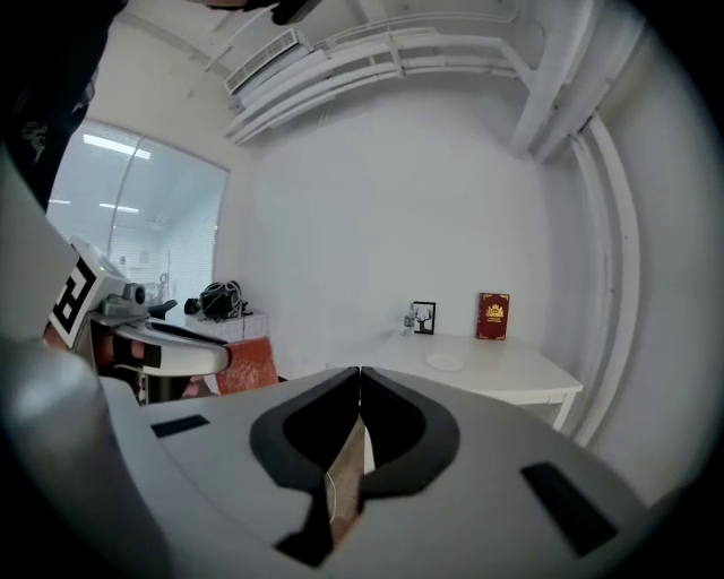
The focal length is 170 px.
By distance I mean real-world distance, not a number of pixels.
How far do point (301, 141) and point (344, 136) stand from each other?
52.4 centimetres

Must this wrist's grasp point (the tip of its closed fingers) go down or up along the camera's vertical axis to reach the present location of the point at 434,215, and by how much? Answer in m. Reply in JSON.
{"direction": "up", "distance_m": 0.484}

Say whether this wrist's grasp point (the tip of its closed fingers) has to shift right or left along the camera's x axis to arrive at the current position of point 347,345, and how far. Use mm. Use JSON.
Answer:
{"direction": "left", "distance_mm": 107}

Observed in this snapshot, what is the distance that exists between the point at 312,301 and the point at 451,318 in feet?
3.295

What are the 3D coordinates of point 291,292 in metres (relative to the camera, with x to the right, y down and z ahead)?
(-0.621, 0.064, 1.401)

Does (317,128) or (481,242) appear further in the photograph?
(317,128)

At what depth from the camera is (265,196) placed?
5.044 ft

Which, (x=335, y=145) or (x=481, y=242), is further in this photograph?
(x=335, y=145)

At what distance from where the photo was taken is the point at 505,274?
82.3 cm

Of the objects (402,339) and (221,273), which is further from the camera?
(221,273)

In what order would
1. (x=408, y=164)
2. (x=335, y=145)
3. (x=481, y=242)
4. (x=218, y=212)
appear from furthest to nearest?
1. (x=218, y=212)
2. (x=335, y=145)
3. (x=408, y=164)
4. (x=481, y=242)

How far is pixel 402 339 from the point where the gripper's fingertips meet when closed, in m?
0.855

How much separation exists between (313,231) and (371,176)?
1.982 feet

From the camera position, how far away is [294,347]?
141.2cm

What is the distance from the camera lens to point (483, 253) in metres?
0.870

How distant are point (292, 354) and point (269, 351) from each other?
1.491 m

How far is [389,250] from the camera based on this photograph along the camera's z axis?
1.081 meters

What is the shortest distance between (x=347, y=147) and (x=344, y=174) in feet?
0.887

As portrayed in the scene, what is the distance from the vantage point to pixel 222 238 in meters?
1.511

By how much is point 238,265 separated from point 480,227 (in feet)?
7.409

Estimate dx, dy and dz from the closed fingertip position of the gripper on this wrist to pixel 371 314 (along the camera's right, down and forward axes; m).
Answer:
(0.062, 0.150, 1.029)

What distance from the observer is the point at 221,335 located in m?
1.101

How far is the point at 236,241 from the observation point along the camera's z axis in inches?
64.46

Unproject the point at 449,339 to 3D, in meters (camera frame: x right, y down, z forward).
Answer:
(0.475, 0.303, 0.858)

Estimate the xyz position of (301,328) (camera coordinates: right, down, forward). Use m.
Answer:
(-0.523, 0.369, 1.369)

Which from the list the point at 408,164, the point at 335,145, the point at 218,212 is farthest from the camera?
the point at 218,212

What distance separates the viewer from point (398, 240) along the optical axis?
105.7cm
